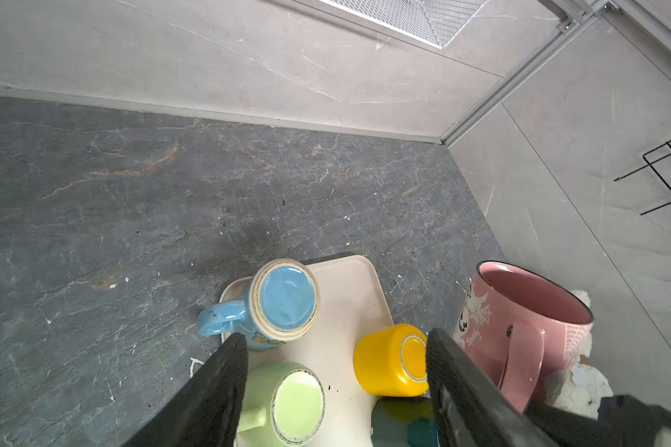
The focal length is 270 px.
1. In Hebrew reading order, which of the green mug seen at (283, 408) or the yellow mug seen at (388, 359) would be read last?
The green mug
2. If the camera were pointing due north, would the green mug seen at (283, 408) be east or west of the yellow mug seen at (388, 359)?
West
